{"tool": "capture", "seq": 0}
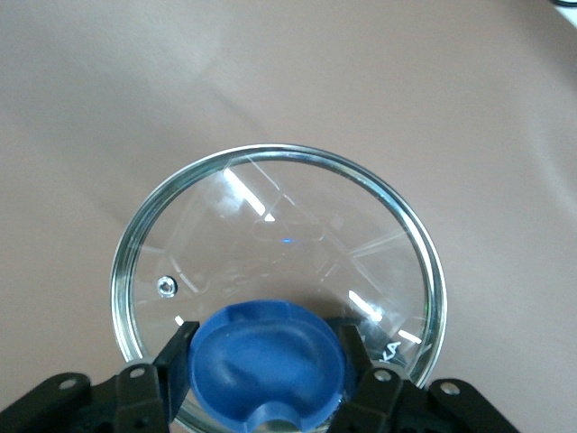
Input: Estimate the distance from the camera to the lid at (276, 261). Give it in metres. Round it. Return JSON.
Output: {"result_m": 0.39}
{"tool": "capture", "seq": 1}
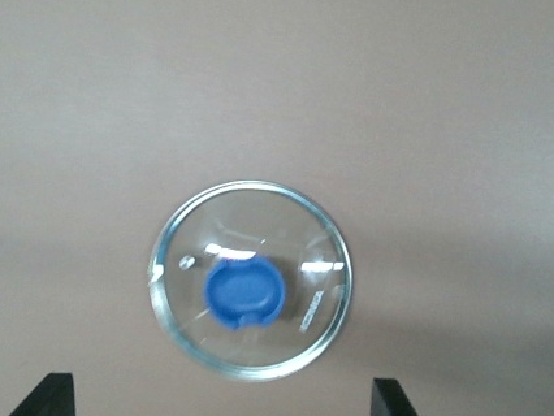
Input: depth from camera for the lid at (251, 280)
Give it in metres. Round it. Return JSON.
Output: {"result_m": 0.39}
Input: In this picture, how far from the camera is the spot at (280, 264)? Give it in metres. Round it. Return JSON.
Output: {"result_m": 0.43}
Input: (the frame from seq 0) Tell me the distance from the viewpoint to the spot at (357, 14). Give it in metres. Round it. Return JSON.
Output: {"result_m": 0.36}
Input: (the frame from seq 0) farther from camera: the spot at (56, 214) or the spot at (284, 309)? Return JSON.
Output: {"result": "spot at (56, 214)"}
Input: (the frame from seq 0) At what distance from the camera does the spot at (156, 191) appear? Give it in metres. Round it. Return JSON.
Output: {"result_m": 0.18}
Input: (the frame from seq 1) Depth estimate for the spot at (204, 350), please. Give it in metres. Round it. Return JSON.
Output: {"result_m": 0.44}
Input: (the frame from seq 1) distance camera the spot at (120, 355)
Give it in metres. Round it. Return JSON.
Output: {"result_m": 0.45}
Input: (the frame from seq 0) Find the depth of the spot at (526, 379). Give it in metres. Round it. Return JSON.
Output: {"result_m": 0.44}
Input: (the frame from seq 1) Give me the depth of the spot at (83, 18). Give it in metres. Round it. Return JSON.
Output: {"result_m": 0.43}
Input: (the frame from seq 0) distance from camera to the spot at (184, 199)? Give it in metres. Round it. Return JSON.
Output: {"result_m": 0.36}
